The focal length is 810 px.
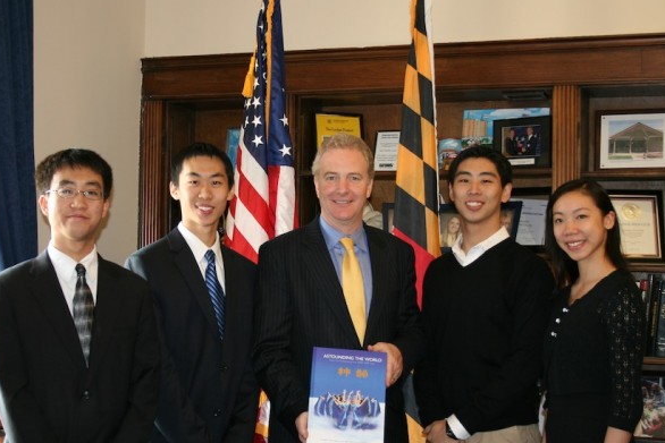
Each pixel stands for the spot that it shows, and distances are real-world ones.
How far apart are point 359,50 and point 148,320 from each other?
2.02 metres

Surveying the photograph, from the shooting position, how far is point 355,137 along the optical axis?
233 cm

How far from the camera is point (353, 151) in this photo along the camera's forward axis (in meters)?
2.28

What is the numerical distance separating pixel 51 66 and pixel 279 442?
1952 millimetres

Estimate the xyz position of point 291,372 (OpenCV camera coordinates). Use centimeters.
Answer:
(-11, 40, 213)

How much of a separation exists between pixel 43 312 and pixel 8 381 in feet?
0.61

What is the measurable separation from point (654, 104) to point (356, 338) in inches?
88.7

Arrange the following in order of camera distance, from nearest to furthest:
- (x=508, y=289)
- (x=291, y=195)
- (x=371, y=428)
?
(x=371, y=428)
(x=508, y=289)
(x=291, y=195)

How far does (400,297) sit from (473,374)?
32 centimetres

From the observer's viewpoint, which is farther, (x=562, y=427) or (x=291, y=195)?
(x=291, y=195)

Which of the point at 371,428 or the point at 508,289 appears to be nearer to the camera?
the point at 371,428

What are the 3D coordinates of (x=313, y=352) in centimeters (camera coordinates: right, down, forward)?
(-5, 33, 201)

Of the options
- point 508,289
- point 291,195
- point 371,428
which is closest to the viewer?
point 371,428

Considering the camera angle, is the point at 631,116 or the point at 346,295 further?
the point at 631,116

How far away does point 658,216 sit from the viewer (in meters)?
3.57

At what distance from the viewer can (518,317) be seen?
235 cm

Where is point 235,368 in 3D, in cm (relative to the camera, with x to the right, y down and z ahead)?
(-27, 41, 226)

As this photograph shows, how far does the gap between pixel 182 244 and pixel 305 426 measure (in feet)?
2.11

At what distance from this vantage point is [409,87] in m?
3.26

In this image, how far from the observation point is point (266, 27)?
10.9 feet

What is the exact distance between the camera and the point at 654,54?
11.2 ft

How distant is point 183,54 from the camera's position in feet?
13.2

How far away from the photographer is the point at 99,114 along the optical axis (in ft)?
12.0
